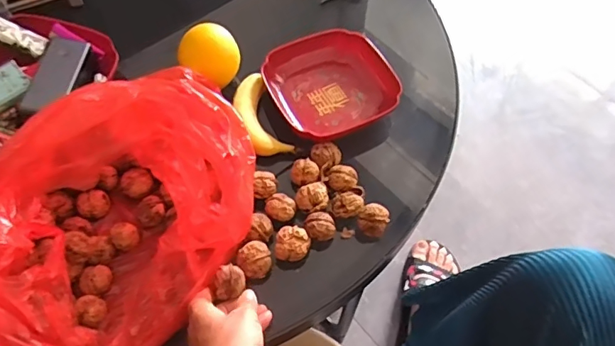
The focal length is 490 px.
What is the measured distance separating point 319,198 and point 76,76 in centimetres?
34.7

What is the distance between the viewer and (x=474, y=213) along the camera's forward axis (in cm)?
98.2

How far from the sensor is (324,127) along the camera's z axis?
2.120 ft

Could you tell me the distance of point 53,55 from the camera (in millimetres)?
623

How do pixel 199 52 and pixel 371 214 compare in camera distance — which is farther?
pixel 199 52

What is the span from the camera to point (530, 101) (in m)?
1.124

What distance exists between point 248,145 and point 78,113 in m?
0.172

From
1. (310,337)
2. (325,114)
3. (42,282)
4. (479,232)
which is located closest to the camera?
(42,282)

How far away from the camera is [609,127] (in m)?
1.116

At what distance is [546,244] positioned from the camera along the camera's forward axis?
967 mm

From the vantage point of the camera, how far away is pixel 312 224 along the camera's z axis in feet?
1.799

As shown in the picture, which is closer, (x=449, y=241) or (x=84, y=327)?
(x=84, y=327)

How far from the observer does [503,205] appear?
0.996 meters

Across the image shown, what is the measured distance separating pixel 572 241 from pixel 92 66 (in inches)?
35.97

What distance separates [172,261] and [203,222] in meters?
0.054

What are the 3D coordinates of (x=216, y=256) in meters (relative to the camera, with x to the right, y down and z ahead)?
(-0.097, 0.089, 0.517)

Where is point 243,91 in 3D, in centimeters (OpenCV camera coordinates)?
(-8.4, -10.7, 64.9)

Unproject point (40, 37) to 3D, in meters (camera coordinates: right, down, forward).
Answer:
(-0.372, -0.188, 0.687)

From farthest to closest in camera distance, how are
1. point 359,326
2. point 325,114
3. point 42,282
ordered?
point 359,326 → point 325,114 → point 42,282

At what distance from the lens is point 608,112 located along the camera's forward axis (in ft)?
3.654

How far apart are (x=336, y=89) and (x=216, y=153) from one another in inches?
10.26

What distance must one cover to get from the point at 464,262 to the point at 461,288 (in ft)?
0.944
